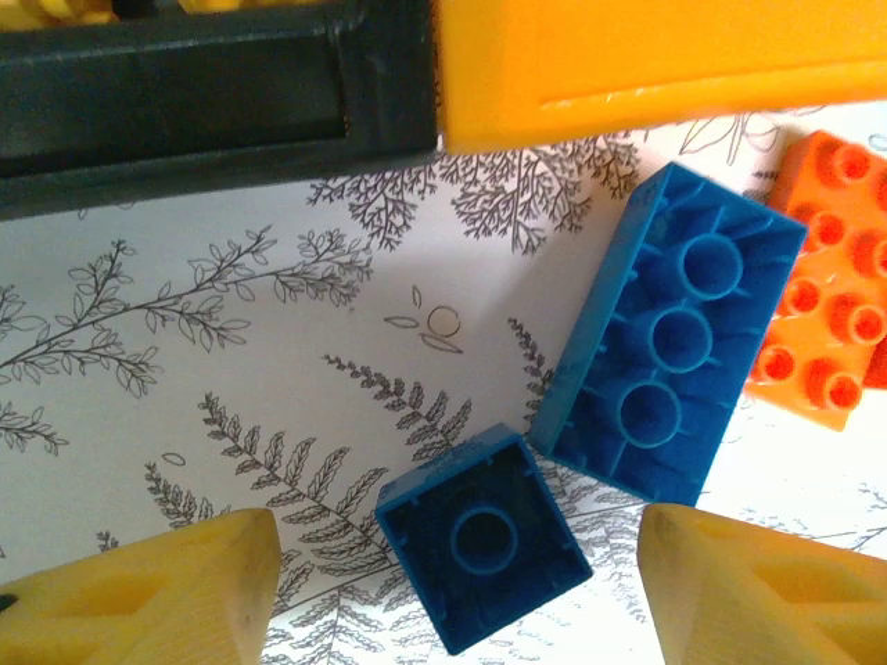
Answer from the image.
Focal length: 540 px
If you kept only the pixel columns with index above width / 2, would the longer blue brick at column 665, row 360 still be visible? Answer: yes
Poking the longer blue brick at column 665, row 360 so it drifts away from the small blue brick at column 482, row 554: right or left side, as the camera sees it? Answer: left
